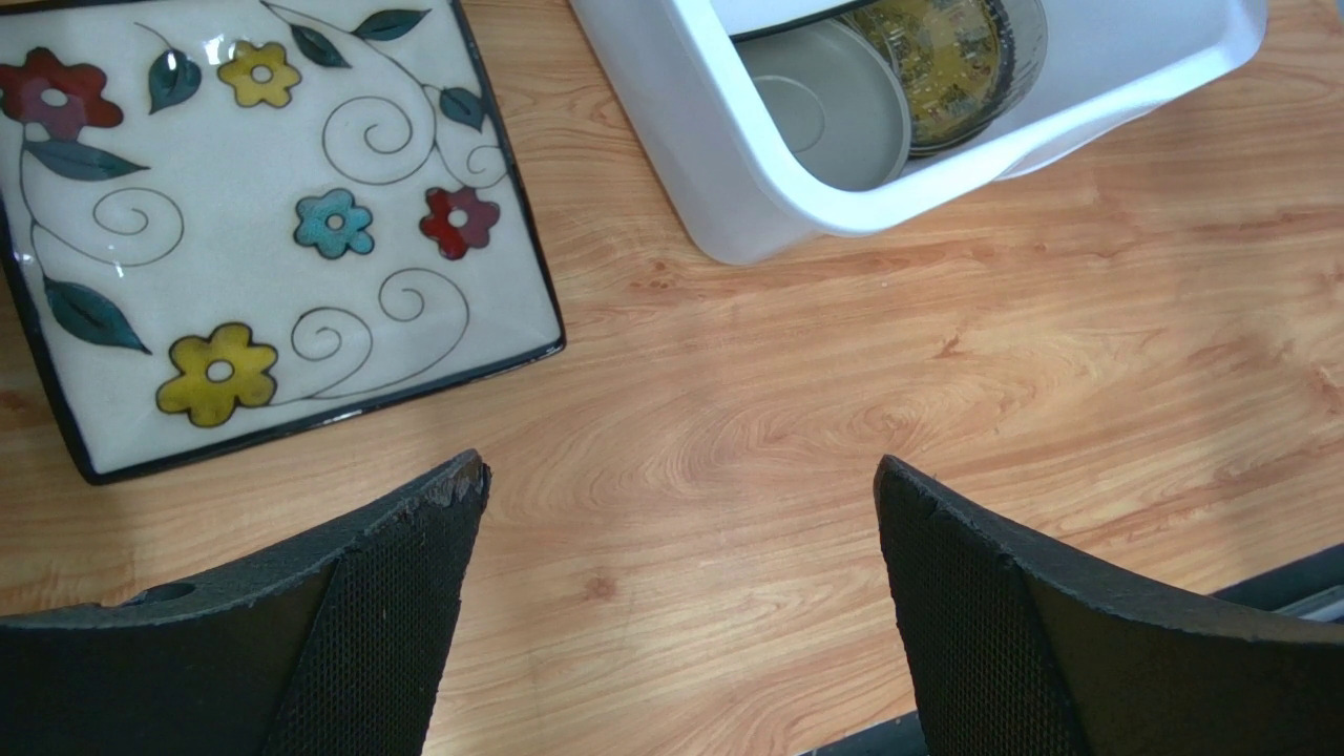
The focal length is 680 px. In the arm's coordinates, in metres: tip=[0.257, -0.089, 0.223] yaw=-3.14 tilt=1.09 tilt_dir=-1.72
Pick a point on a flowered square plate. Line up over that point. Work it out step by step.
Flowered square plate: at (277, 266)
Where the gripper would land: (563, 496)
Error right in the picture ≈ -0.141 m
Error up in the picture ≈ 0.103 m
Picture right, in the arm's axes = (cos(yaw), sin(yaw)) = (cos(-3.14), sin(-3.14)) = (-1.000, -0.002)
Picture up, in the arm's axes = (-sin(yaw), cos(yaw)) = (0.002, -1.000)
Move = error right × picture right + error up × picture up = -0.141 × (-1.000, -0.002) + 0.103 × (0.002, -1.000) = (0.141, -0.103) m
Goal = tip + move = (0.257, -0.089) + (0.141, -0.103) = (0.398, -0.192) m
Length of the move = √(0.141² + (-0.103)²) = 0.175 m
Lined up before the move (within 0.02 m)? 0.175 ≥ 0.02, so no
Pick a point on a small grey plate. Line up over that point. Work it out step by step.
Small grey plate: at (827, 85)
Where the gripper would land: (563, 496)
Error right in the picture ≈ 0.132 m
Error up in the picture ≈ 0.231 m
Picture right, in the arm's axes = (cos(yaw), sin(yaw)) = (cos(-3.14), sin(-3.14)) = (-1.000, -0.002)
Picture up, in the arm's axes = (-sin(yaw), cos(yaw)) = (0.002, -1.000)
Move = error right × picture right + error up × picture up = 0.132 × (-1.000, -0.002) + 0.231 × (0.002, -1.000) = (-0.132, -0.231) m
Goal = tip + move = (0.257, -0.089) + (-0.132, -0.231) = (0.125, -0.320) m
Length of the move = √((-0.132)² + (-0.231)²) = 0.266 m
Lined up before the move (within 0.02 m)? 0.266 ≥ 0.02, so no
